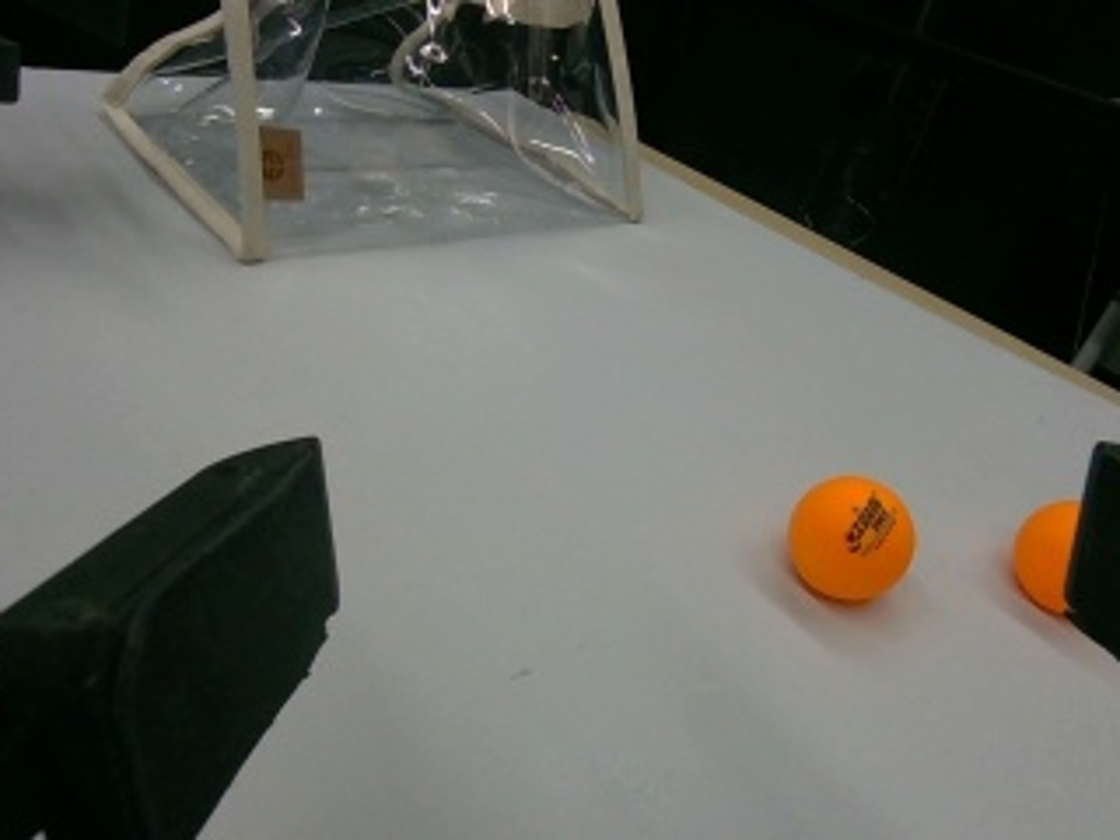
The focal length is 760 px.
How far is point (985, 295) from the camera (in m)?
1.661
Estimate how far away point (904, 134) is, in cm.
193.8
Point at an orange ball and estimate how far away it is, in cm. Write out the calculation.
Location: (852, 533)
Edges: (806, 495), (895, 584)
Size in the image = √((895 - 806)² + (584 - 495)²) = 126 px
Physical size ≈ 3.8 cm
Depth = focal length · physical size / size in the image = 760 · 3.8 / 126 = 22.9 cm
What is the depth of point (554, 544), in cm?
24.3
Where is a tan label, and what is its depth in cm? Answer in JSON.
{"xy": [278, 138], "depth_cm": 33.3}
